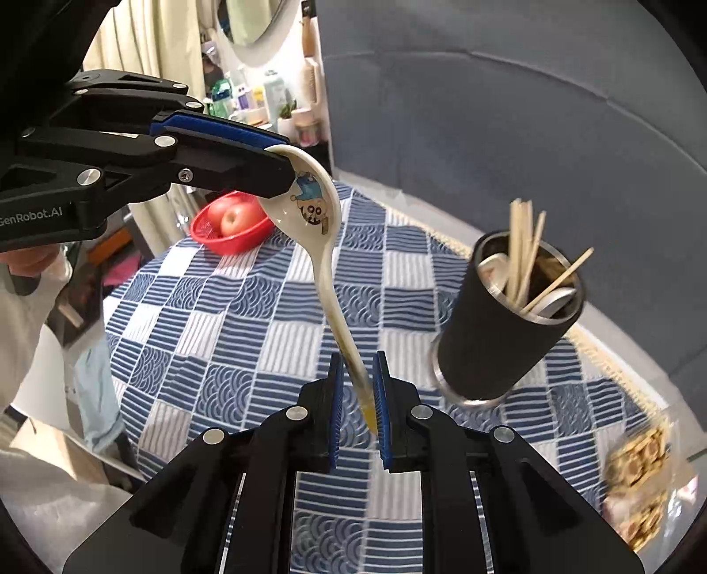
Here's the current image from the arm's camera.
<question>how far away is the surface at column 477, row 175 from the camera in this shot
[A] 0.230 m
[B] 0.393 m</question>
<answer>B</answer>
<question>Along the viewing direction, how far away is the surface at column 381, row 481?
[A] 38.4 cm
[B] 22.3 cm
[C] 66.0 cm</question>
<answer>B</answer>
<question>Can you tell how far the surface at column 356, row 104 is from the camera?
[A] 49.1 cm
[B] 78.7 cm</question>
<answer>A</answer>
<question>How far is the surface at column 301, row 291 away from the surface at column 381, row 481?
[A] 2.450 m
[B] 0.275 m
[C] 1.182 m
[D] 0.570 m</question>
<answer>B</answer>
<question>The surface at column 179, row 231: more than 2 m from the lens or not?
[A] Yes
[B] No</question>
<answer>B</answer>
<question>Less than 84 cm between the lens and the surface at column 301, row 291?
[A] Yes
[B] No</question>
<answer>A</answer>
